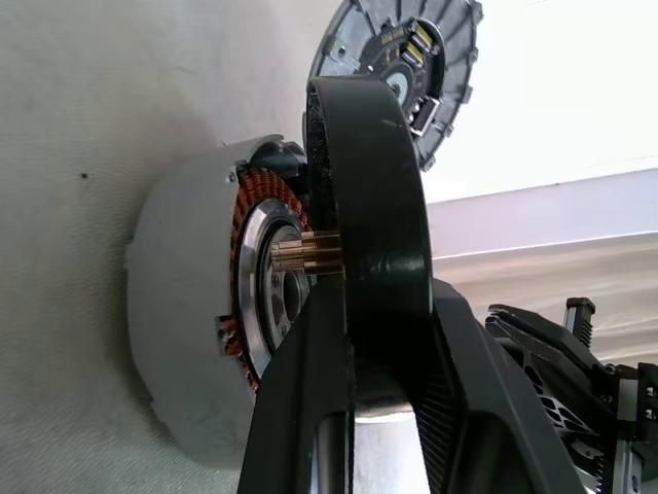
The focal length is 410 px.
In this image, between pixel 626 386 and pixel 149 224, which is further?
pixel 626 386

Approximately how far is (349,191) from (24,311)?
0.071m

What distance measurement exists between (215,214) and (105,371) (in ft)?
0.151

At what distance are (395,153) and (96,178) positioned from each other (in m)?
0.077

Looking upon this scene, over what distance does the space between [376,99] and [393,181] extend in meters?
0.021

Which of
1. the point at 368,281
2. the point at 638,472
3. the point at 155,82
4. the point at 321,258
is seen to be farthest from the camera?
the point at 638,472

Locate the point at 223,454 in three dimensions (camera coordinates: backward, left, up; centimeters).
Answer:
(-10.7, 2.8, -5.4)

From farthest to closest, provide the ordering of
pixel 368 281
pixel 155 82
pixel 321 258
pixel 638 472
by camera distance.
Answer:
pixel 638 472 > pixel 155 82 > pixel 321 258 > pixel 368 281

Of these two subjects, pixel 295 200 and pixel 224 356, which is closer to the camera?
pixel 224 356

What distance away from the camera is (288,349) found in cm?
6.5

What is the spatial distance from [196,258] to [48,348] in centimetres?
3.6

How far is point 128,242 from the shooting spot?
0.350 ft

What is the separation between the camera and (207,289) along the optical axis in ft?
0.312

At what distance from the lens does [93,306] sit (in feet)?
0.313

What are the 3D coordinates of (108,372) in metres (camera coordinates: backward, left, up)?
(-0.097, 0.054, -0.029)

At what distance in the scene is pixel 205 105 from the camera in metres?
0.151

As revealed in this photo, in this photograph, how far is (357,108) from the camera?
7.8 centimetres

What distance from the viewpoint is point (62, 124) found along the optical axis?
9.4 cm

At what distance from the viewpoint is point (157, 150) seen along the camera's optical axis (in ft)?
0.406

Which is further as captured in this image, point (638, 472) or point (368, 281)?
point (638, 472)

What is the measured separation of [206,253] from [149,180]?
0.128 ft

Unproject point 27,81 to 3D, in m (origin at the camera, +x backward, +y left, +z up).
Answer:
(-0.087, 0.067, 0.037)

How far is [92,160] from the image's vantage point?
10.1 centimetres
